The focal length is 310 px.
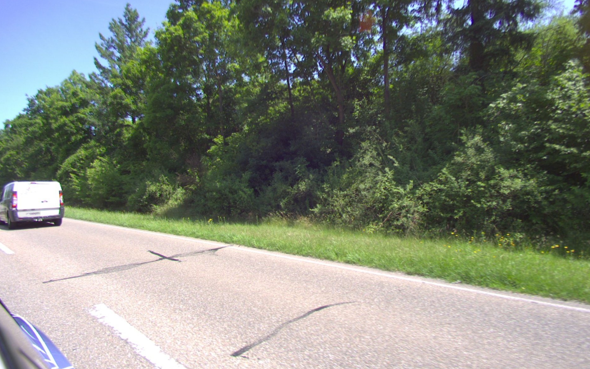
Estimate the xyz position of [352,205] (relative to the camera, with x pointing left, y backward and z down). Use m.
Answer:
(-2.10, -11.50, 0.75)

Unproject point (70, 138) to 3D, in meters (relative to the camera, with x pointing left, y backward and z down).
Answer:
(27.22, -37.77, -5.39)

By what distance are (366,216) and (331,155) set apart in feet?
17.1

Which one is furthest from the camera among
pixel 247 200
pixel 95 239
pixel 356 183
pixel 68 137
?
pixel 68 137

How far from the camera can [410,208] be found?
9.79m

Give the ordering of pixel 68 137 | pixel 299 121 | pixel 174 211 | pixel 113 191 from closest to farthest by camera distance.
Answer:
pixel 299 121, pixel 174 211, pixel 113 191, pixel 68 137

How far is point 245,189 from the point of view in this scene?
13794 millimetres

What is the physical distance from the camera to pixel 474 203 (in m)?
8.64

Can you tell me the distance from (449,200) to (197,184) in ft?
43.2

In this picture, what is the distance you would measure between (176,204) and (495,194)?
55.9 ft

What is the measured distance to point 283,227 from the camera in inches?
467

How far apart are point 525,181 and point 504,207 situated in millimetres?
737

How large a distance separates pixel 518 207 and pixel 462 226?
137 centimetres

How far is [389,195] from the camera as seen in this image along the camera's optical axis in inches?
403

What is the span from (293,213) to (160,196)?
12.0m

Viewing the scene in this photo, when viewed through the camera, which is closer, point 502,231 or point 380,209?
point 502,231

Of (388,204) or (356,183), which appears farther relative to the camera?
(356,183)

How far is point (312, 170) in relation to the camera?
1454 centimetres

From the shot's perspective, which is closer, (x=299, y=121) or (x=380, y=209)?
(x=380, y=209)

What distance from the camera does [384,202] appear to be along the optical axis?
1043 cm

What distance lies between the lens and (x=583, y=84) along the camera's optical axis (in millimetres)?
7565

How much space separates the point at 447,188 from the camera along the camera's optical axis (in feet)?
31.8

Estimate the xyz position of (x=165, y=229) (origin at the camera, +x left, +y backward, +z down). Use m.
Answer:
(4.50, -10.89, 1.52)
